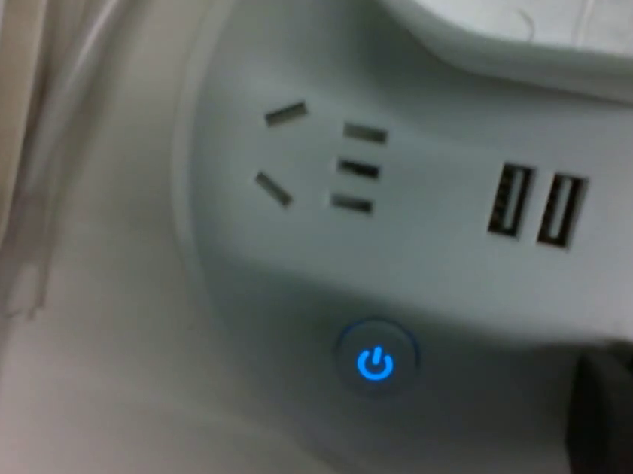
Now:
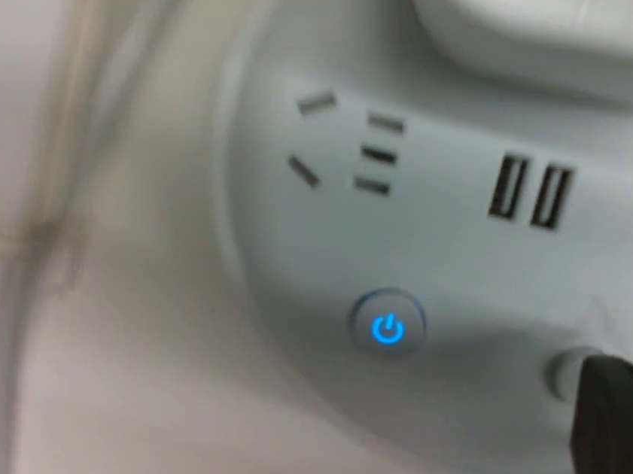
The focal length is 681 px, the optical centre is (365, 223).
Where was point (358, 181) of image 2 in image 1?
[336, 199]
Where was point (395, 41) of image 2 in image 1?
[371, 35]
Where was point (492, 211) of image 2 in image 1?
[492, 228]
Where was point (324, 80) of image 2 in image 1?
[294, 86]
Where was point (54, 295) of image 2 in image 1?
[22, 323]
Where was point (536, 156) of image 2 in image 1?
[541, 166]
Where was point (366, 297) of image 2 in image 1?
[349, 327]
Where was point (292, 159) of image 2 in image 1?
[260, 175]
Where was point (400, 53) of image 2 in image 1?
[377, 49]
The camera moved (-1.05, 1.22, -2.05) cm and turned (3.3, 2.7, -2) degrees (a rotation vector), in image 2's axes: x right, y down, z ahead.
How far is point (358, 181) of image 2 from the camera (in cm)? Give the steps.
Same point in image 1: (336, 199)
Lens distortion: small
Without the rotation = (336, 199) rotated by (-3.3, -2.7, 2) degrees = (304, 237)
Shift in y = 237 - 181 = 56 px
Pixels from centre = 237 - 223 = 14 px
Depth = (focal length * move down - pixels from centre * move ahead) / shift = (681 * 1.22 - 14 * (-2.05)) / 56 = (830.82 - (-28.7)) / 56 = 859.52 / 56 = 15.3 cm
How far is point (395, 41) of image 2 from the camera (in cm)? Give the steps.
Same point in image 1: (371, 35)
Lens distortion: small
Without the rotation = (371, 35) rotated by (-3.3, -2.7, 2) degrees = (345, 76)
Shift in x = 345 - 395 = -50 px
Pixels from centre = 345 - 365 = -20 px
Depth = (focal length * move right - pixels from centre * move ahead) / shift = (681 * (-1.05) - (-20) * (-2.05)) / (-50) = (-715.05 - 41) / (-50) = -756.05 / (-50) = 15.1 cm
